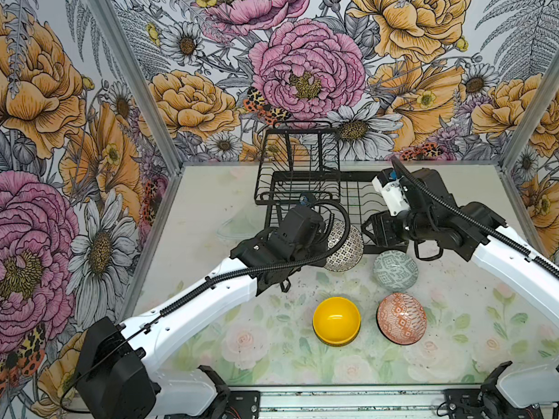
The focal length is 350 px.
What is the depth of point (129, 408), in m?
0.420
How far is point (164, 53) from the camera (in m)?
0.961
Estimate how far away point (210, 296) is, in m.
0.486
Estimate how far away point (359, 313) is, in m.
0.885
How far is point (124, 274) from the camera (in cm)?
97.1
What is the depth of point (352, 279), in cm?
95.5
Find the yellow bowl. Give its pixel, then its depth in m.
(337, 320), 0.841 m
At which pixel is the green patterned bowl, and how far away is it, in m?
(396, 271), 0.958 m
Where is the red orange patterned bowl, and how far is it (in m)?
(401, 318), 0.864 m
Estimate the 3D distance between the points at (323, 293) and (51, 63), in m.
0.799
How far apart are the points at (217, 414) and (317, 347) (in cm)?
25.9
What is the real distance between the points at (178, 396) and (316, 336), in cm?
32.2
